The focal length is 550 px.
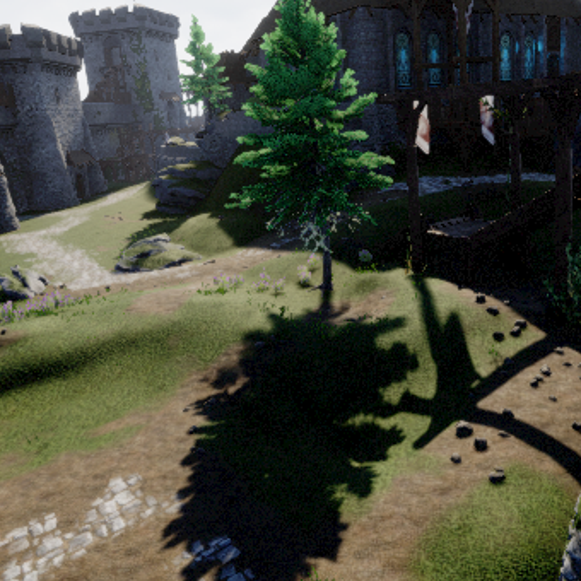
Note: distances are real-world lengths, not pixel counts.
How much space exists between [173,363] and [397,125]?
83.4 feet

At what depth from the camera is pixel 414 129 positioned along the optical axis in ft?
60.1

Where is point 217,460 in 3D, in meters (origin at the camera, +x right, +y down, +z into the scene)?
(-1.47, 3.50, 12.40)

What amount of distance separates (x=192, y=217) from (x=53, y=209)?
23216 millimetres

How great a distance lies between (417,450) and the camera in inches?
446

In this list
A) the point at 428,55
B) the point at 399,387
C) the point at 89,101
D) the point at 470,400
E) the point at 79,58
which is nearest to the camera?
the point at 470,400

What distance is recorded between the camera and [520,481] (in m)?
9.57

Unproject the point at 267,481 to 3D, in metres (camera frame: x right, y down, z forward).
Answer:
(-0.39, 3.67, 11.49)

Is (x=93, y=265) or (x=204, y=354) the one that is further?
(x=93, y=265)

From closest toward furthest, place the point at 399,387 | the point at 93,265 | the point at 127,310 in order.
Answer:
the point at 399,387, the point at 127,310, the point at 93,265

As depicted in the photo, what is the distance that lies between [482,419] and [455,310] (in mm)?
5161

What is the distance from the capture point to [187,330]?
1853 cm

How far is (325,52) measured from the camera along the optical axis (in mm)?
16975

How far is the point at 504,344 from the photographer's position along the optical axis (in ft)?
47.1

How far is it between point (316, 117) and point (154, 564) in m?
13.1

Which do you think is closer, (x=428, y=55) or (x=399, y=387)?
(x=399, y=387)

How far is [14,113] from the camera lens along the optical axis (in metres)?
53.4

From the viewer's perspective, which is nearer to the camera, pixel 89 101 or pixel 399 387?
pixel 399 387

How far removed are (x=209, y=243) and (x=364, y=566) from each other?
25588 mm

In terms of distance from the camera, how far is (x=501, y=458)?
10157mm

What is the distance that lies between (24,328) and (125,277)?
9.91 metres

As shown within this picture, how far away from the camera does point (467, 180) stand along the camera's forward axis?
29875 mm

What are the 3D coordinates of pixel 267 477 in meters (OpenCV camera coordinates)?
(-0.39, 3.65, 11.62)
